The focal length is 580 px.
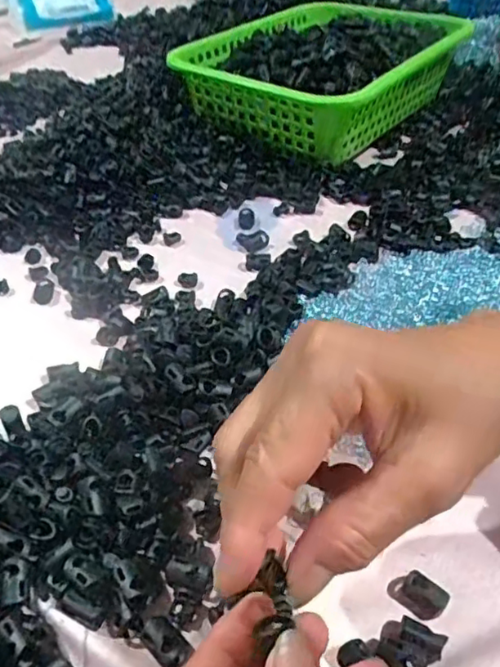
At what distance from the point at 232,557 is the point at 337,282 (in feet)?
0.89

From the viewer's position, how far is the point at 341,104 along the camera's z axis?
0.50m

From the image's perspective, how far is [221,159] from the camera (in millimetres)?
565

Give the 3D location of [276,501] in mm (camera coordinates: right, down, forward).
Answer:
(8, 53, 180)

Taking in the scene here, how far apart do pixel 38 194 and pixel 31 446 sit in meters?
0.28

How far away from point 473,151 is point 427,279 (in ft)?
0.77

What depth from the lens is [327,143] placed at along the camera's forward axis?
0.54 m

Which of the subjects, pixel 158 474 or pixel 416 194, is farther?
pixel 416 194

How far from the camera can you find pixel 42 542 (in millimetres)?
262

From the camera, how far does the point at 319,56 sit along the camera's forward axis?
58.3 cm

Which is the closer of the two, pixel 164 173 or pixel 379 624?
pixel 379 624

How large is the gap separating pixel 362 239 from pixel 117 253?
0.20 metres

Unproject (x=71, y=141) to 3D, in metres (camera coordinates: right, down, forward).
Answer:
(-0.164, -0.174, 0.550)

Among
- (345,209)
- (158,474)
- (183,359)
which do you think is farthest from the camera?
(345,209)

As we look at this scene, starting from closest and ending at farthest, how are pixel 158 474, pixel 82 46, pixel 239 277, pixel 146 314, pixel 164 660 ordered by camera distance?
pixel 164 660 < pixel 158 474 < pixel 146 314 < pixel 239 277 < pixel 82 46

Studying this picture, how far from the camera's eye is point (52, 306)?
430 millimetres

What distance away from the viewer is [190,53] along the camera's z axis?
60.0cm

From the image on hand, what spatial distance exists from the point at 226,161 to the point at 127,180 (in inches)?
3.82

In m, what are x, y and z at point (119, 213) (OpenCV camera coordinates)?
(-0.112, -0.101, 0.509)

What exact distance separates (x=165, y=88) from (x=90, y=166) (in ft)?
0.43

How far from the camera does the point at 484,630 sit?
23.8 cm

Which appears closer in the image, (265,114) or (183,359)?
(183,359)

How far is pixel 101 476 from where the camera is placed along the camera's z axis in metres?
0.29
